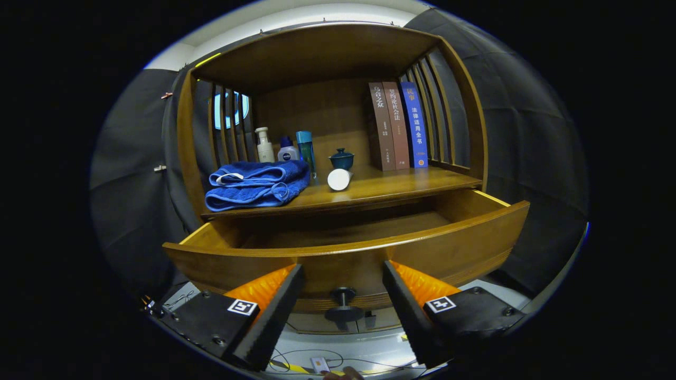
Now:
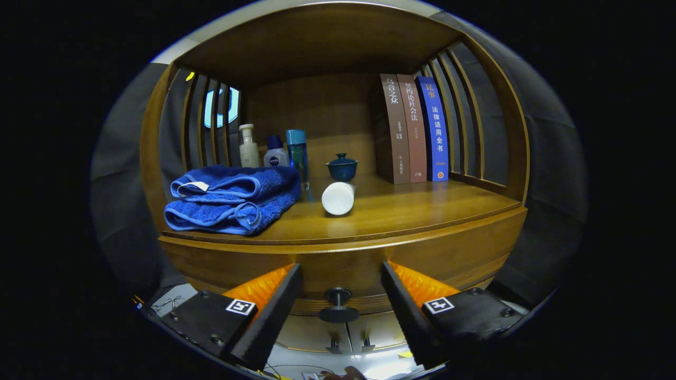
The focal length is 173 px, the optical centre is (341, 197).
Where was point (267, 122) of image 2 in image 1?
[276, 123]
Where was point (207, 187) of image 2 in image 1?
[242, 176]
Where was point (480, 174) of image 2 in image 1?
[452, 160]
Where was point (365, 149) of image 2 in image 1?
[360, 144]
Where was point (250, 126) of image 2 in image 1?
[265, 129]
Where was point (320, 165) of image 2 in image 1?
[324, 158]
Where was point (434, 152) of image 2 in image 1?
[414, 144]
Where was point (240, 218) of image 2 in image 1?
[274, 193]
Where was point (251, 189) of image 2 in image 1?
[279, 175]
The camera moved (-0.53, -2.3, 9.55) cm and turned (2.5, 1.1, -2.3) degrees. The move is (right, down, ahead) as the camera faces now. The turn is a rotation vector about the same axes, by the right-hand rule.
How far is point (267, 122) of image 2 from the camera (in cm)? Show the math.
In image 1: (276, 123)
Lens distortion: too large to triangulate
Depth by eye ≈ 42.8 cm
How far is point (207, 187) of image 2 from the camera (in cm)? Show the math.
In image 1: (242, 176)
Lens distortion: too large to triangulate
Depth by eye ≈ 17.6 cm
